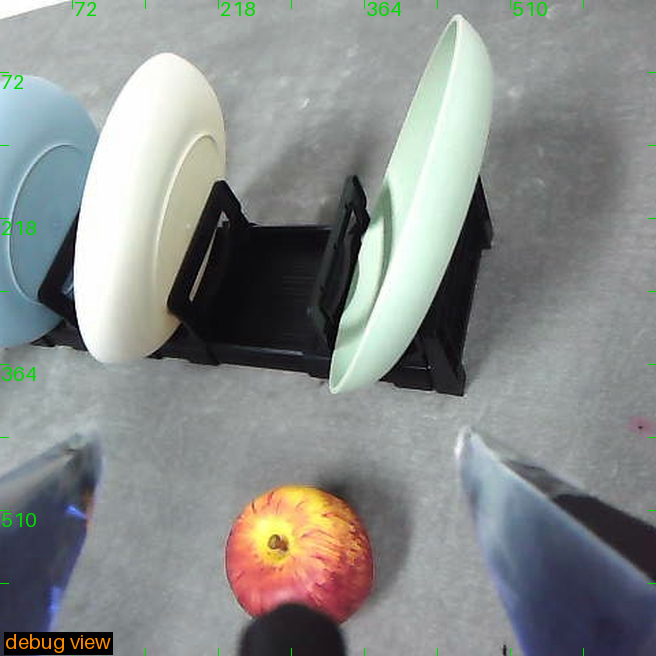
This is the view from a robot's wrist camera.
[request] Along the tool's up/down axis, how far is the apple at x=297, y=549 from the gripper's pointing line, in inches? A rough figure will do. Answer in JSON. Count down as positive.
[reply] {"down_in": 5}
